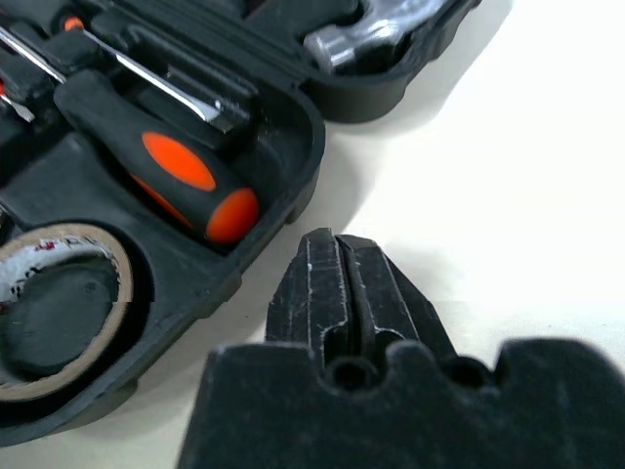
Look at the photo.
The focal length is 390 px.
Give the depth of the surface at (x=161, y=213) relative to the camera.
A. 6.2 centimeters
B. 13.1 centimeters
B
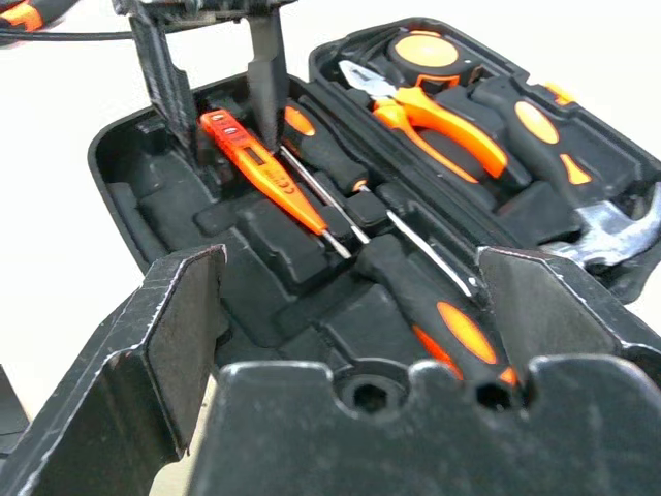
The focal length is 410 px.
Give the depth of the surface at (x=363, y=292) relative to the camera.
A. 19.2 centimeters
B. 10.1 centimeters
A
